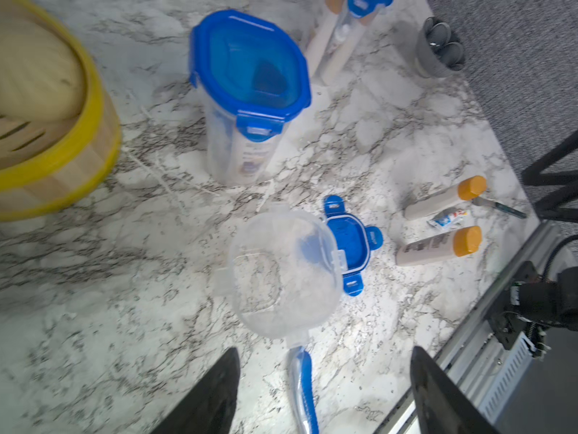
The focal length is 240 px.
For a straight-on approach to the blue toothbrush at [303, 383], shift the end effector 0.02 meters left and 0.18 meters down.
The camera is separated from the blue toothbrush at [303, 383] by 0.26 meters.
